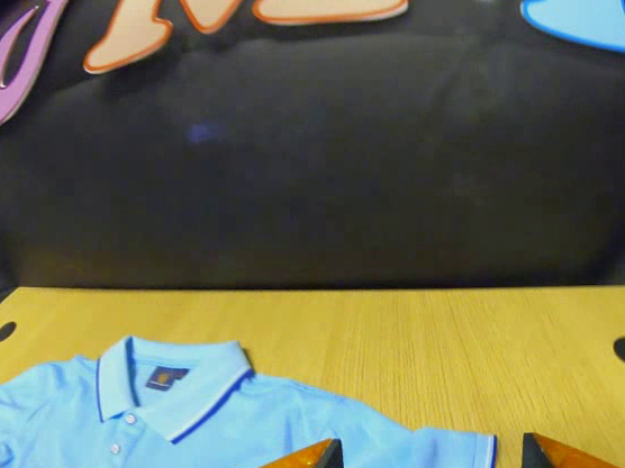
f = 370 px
the spot at (495, 93) distance from viewpoint (m): 0.298
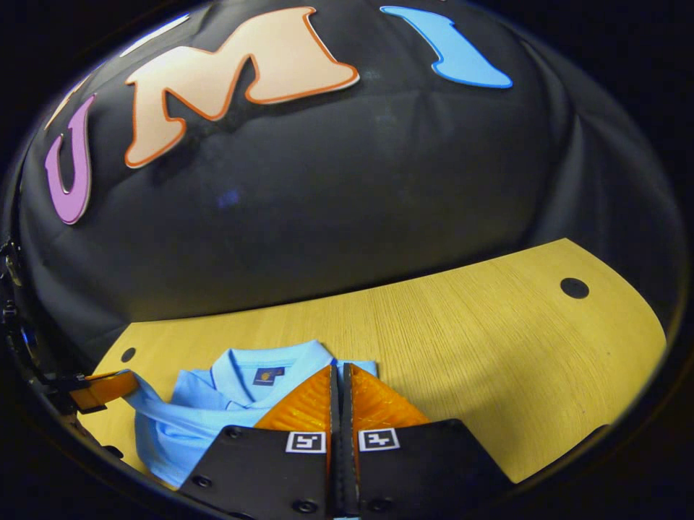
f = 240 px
the spot at (523, 263) distance from viewpoint (m): 0.311
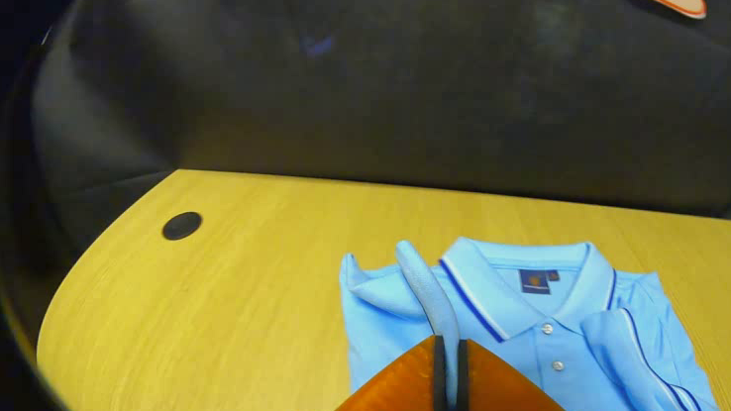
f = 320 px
the spot at (637, 368) distance from viewpoint (m): 0.111
